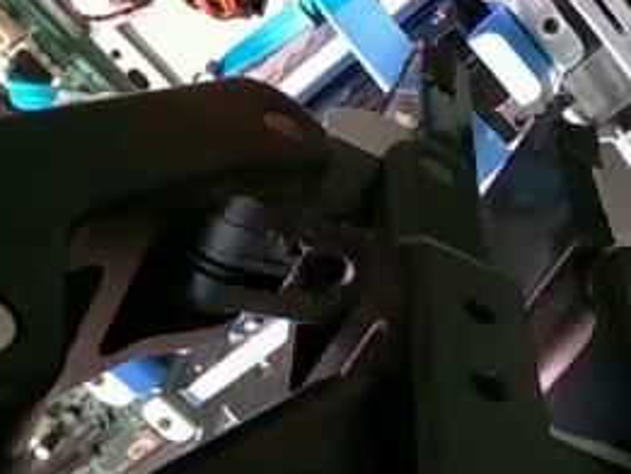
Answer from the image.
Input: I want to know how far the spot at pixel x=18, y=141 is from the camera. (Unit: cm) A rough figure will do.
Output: 9 centimeters
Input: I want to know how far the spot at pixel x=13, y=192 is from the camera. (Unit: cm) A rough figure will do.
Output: 8 centimeters
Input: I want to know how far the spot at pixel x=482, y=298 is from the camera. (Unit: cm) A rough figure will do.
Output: 9 centimeters
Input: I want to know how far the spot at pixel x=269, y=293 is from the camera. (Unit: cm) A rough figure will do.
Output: 11 centimeters
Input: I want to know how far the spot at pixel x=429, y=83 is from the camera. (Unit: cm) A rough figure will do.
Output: 15 centimeters
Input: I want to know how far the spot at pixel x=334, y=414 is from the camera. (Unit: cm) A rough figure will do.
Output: 8 centimeters
